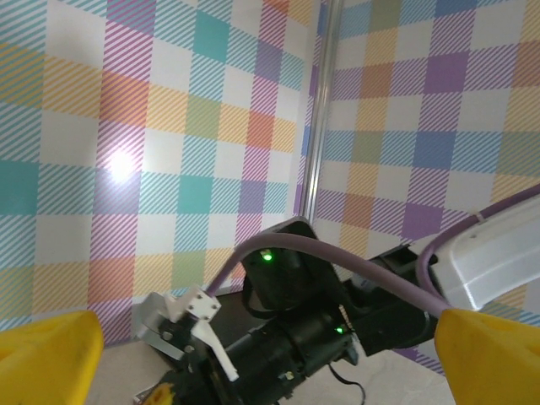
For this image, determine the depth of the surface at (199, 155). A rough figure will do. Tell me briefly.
About 0.75 metres.
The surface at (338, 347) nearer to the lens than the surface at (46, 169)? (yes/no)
yes
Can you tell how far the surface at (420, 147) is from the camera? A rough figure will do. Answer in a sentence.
It's 0.80 metres away.
